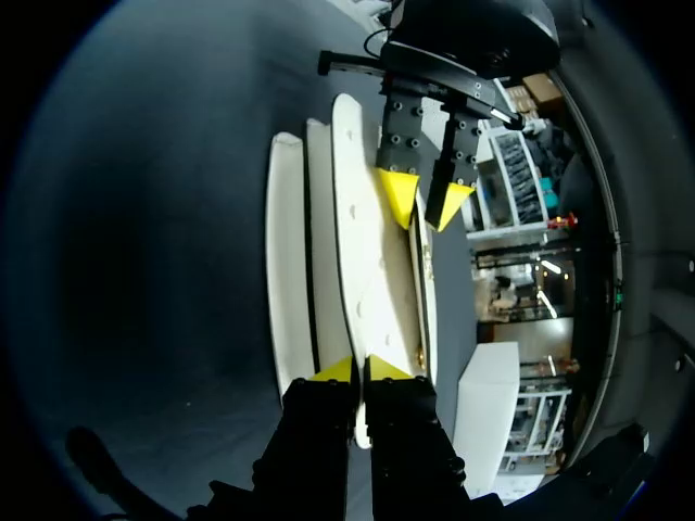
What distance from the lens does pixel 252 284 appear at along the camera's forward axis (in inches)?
4.64

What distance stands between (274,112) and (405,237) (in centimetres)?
13.7

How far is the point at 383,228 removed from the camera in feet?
0.443

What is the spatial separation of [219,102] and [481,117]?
17.3cm

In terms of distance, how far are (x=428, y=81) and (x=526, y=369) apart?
3.216m

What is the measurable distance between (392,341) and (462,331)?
430mm

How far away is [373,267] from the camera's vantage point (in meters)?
0.120

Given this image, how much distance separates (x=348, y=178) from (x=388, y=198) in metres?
0.040

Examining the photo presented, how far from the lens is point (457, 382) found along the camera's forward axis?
0.446m

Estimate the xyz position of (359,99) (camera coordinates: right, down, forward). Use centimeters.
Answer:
(0.1, -22.0, 23.9)

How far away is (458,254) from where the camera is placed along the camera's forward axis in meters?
0.522

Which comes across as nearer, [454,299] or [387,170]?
[387,170]

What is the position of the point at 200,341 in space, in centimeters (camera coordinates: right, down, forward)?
(-7.7, 3.5, 8.9)

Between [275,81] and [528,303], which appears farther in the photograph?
[528,303]

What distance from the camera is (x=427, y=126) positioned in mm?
422

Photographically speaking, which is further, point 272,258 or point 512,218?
point 512,218

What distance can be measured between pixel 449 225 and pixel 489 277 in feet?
11.614

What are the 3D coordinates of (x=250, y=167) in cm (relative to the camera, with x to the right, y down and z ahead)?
(-6.7, -6.3, 12.1)

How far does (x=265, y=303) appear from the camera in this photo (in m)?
0.123

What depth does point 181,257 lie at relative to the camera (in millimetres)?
86

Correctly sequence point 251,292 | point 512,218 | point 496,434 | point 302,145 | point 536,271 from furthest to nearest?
point 536,271 > point 512,218 > point 496,434 > point 302,145 > point 251,292

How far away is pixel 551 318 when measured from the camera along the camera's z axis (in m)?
2.918

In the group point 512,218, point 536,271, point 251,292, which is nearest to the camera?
point 251,292
